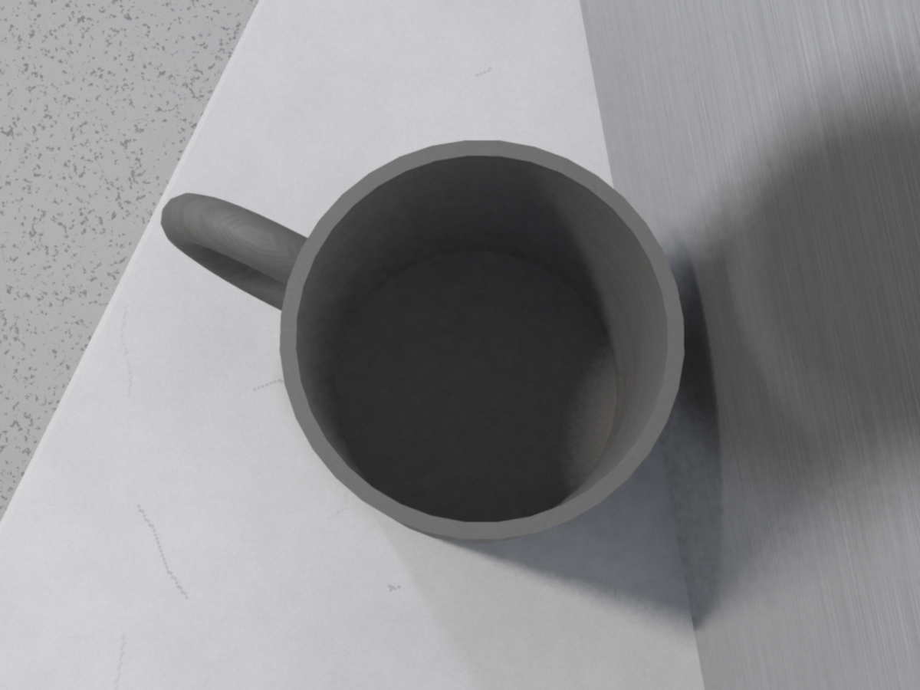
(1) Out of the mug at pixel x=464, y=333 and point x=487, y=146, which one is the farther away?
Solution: mug at pixel x=464, y=333
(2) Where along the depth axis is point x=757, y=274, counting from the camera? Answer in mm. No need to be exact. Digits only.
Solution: 210
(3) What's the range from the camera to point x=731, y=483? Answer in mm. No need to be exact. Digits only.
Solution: 254
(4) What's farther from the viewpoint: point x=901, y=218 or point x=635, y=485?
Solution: point x=635, y=485
